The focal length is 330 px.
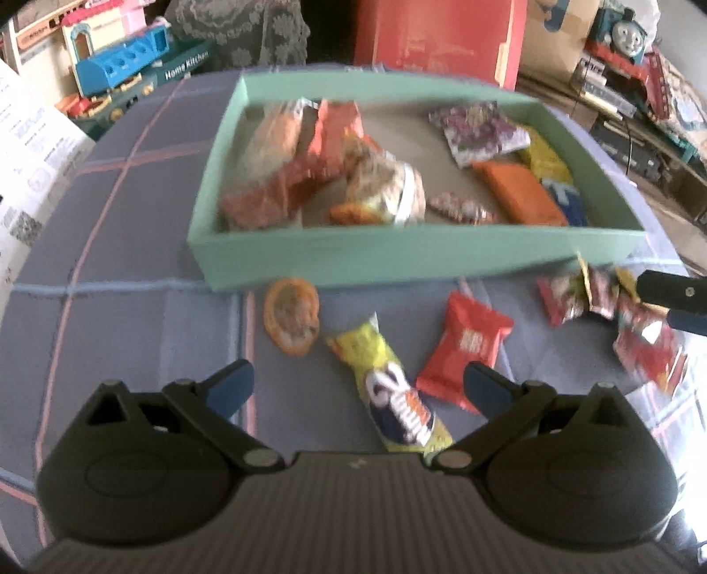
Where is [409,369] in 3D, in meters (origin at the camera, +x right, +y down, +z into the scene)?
(0.032, 0.053, 0.193)

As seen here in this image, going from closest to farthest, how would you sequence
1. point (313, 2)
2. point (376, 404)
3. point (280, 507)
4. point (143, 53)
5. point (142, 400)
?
point (280, 507), point (142, 400), point (376, 404), point (143, 53), point (313, 2)

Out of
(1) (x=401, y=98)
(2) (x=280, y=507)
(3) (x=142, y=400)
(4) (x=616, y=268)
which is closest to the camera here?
(2) (x=280, y=507)

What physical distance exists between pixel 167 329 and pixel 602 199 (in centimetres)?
41.5

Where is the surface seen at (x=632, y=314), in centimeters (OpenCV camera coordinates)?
(24.4, 2.8, 21.3)

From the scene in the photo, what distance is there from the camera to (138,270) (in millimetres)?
211

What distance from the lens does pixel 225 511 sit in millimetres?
42

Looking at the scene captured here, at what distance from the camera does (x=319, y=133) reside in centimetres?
29.8

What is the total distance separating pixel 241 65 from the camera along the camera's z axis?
79.5cm

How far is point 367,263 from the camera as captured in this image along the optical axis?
201mm

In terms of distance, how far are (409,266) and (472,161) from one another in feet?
0.530

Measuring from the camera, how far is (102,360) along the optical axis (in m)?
0.170

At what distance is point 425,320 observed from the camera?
213 millimetres

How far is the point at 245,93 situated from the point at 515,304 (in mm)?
334

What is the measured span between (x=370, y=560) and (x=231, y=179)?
27.2 cm

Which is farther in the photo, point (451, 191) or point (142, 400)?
point (451, 191)

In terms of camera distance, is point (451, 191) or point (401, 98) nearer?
point (451, 191)

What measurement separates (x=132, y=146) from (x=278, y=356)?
320mm

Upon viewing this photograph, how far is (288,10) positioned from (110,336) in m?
0.887

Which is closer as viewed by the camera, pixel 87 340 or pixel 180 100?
pixel 87 340

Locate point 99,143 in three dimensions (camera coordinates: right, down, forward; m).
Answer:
(-0.339, -0.184, 0.303)

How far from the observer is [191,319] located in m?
0.196

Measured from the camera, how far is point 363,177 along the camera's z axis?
0.199 metres
